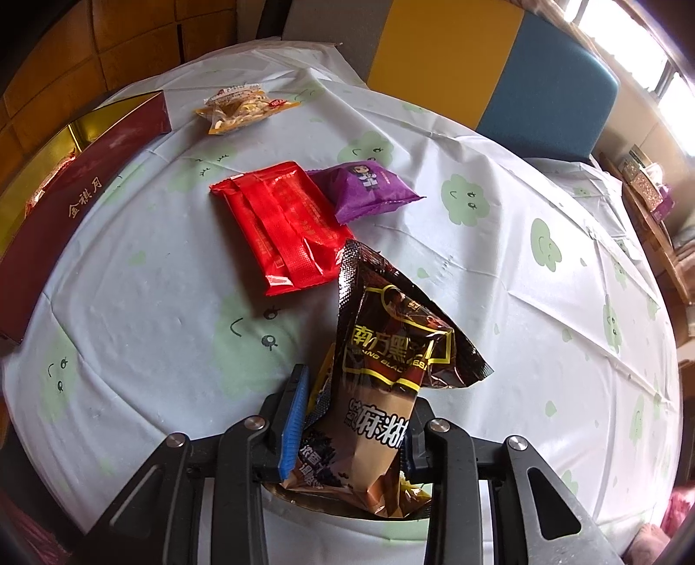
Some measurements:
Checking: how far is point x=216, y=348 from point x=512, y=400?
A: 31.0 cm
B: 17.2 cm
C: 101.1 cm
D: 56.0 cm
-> B
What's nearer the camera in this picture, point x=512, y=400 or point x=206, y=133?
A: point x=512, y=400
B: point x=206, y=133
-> A
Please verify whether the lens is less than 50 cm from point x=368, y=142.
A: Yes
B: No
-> A
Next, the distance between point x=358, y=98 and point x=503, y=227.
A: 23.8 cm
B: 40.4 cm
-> A
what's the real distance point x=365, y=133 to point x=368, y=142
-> 1.5 cm
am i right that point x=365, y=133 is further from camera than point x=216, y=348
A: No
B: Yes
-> B
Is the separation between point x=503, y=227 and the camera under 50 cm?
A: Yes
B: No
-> A
